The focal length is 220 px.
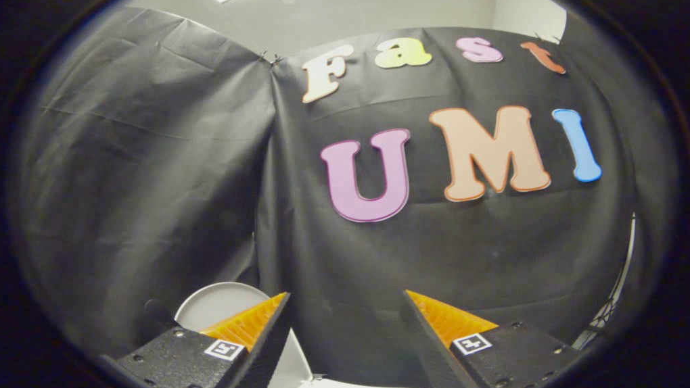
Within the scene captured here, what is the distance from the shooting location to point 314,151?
76.4 cm

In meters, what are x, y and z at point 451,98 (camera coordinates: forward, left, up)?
(0.583, -0.345, 0.360)

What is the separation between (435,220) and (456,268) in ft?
0.514

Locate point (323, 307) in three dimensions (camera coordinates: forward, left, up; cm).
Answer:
(54.3, 6.3, -37.4)

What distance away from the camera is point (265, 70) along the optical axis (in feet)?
3.409

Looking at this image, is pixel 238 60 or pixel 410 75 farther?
pixel 238 60

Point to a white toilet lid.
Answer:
[215, 303]

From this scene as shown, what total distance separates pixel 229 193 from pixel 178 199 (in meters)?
0.193

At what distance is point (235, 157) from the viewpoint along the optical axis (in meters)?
0.733

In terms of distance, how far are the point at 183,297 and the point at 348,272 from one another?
1.614 feet

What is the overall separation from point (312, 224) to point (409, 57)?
0.835 metres

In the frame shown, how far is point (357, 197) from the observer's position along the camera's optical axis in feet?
2.093

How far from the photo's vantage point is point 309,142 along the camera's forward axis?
0.790 m

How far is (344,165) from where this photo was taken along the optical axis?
68.8 centimetres

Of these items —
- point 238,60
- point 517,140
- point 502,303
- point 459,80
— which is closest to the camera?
point 502,303

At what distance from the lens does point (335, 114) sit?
0.771 m

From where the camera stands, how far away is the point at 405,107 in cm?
64.4

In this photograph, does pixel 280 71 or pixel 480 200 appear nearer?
pixel 480 200
